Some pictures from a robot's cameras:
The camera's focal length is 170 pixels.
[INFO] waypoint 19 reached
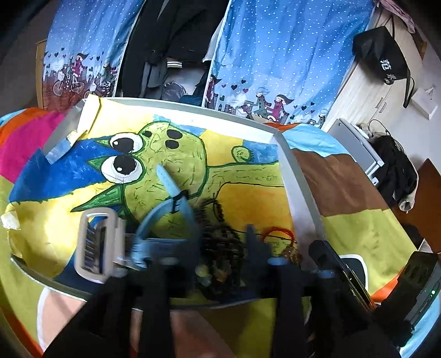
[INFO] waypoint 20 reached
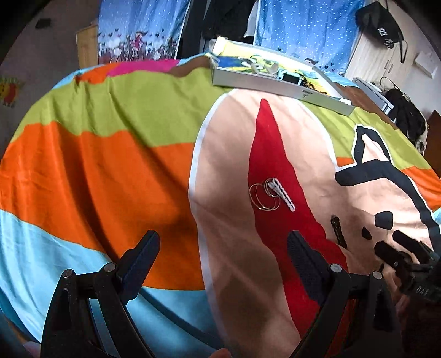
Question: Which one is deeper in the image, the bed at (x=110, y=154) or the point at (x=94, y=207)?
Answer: the bed at (x=110, y=154)

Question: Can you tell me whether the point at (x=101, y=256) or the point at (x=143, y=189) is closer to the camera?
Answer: the point at (x=101, y=256)

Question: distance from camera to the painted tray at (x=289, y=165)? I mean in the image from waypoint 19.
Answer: 26.1 centimeters

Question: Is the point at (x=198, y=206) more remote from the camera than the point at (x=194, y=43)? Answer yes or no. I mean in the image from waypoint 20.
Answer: no

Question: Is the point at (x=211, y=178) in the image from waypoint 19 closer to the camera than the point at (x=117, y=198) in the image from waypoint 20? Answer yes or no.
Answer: no

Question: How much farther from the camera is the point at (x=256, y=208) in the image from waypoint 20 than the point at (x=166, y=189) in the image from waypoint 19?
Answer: 4.2 centimeters

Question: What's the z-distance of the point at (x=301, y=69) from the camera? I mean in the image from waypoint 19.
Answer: 57.2 centimeters

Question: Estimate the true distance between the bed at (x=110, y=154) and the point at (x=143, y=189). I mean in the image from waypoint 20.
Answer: 8.2 centimeters

